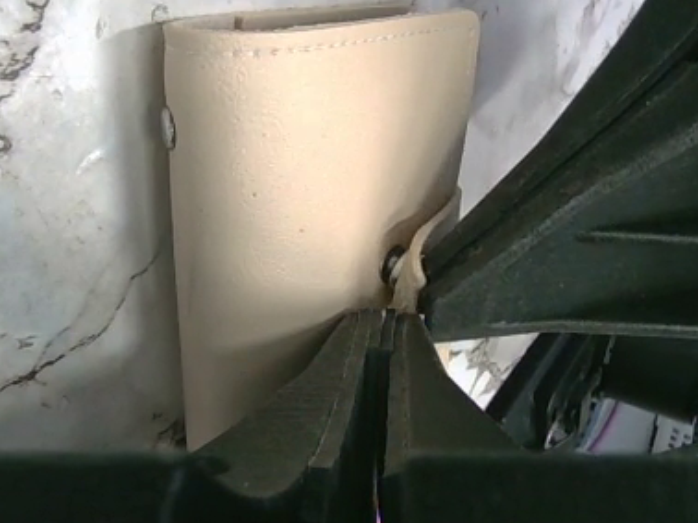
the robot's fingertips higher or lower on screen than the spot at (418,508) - higher
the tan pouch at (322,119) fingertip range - 49mm
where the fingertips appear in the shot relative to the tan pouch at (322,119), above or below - below
